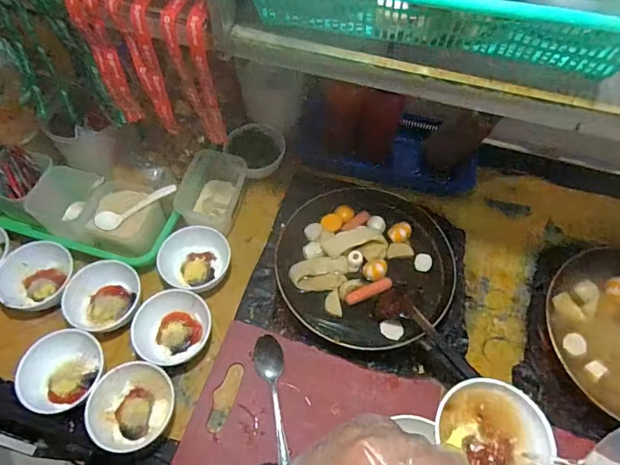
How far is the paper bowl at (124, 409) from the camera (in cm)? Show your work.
Edges: (129, 361), (129, 453)
Actual span: about 10.5 cm
Apparent span = 453 - 361 = 92 px
Focal length: about 440 px
Depth = focal length * actual span / apparent span = 440 * 10.5 / 92 = 50.2 cm
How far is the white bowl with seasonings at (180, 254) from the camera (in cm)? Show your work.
Edges: (156, 258), (231, 258)
Actual span: about 10.2 cm
Apparent span = 231 - 156 = 75 px
Depth = focal length * actual span / apparent span = 440 * 10.2 / 75 = 59.8 cm
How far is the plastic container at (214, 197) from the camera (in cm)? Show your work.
Edges: (218, 151), (197, 225)
Actual span: about 11.1 cm
Apparent span = sqrt((218 - 197)^2 + (225 - 151)^2) = 77 px
Depth = focal length * actual span / apparent span = 440 * 11.1 / 77 = 63.4 cm
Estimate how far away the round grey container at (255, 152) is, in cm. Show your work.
Edges: (223, 151), (285, 151)
Actual span: about 9.8 cm
Apparent span = 285 - 223 = 62 px
Depth = focal length * actual span / apparent span = 440 * 9.8 / 62 = 69.5 cm
